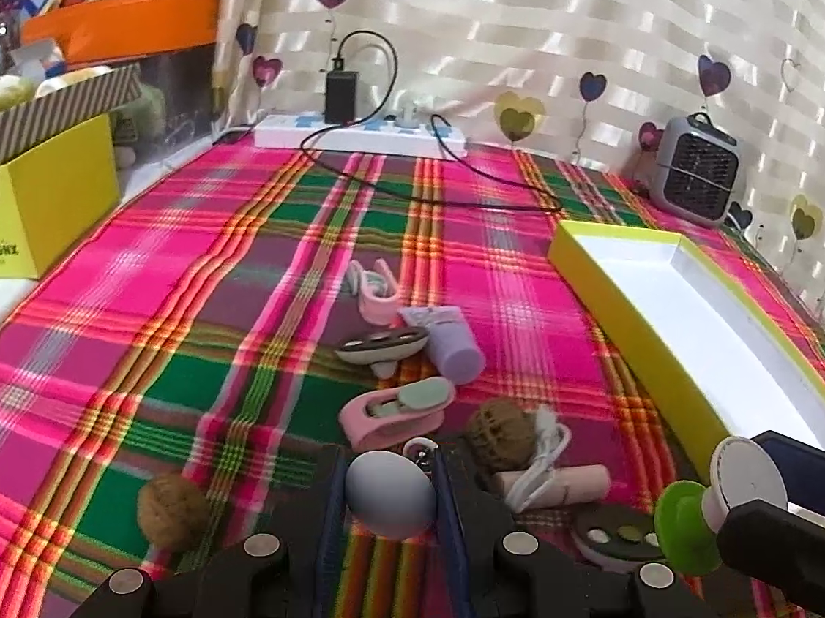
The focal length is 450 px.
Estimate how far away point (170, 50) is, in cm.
38.4
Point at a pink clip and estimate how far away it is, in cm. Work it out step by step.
Pixel: (381, 418)
Endpoints: (344, 431), (454, 394)
Size in pixels = sqrt((454 - 344)**2 + (431 - 394)**2) = 116 px
Actual size ~ 5.0 cm
Distance = focal length * actual size / size in pixels = 450 * 5.0 / 116 = 19.4 cm
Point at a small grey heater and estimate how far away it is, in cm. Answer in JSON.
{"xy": [689, 177], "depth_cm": 44.5}
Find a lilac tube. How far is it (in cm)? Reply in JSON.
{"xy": [454, 352], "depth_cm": 21.3}
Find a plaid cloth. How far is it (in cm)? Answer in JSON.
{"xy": [181, 342], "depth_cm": 23.3}
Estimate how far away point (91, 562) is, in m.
0.136
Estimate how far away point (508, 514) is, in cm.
8.8
